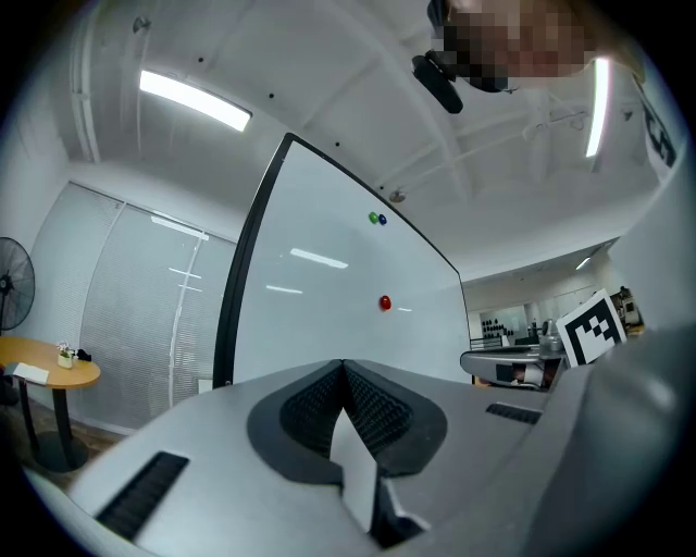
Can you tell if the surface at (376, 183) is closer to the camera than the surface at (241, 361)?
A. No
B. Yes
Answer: A. No
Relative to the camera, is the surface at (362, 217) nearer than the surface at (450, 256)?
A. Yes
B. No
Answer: A. Yes
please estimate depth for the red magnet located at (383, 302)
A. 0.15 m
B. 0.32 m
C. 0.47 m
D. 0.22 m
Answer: B. 0.32 m
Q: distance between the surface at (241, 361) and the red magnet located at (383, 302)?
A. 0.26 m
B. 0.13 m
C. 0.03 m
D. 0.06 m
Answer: A. 0.26 m
